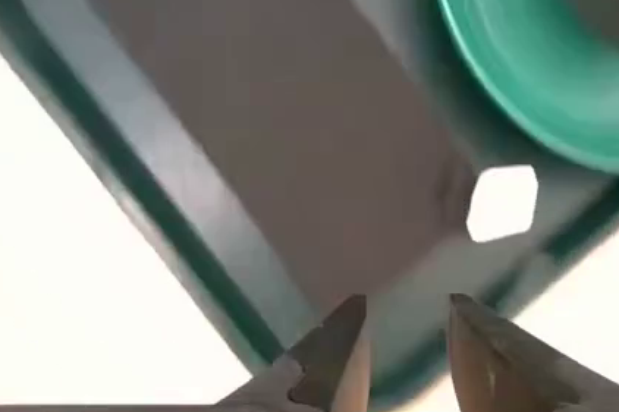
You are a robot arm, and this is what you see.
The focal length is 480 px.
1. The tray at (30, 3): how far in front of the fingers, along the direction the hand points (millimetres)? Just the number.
169
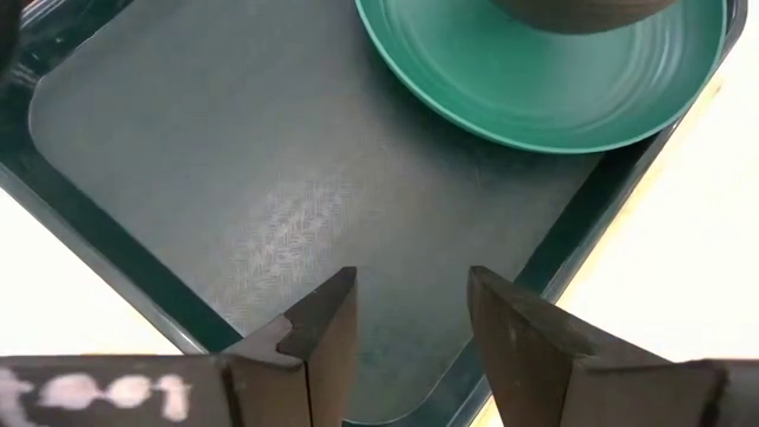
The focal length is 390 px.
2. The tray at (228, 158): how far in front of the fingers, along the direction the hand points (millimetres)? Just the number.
145
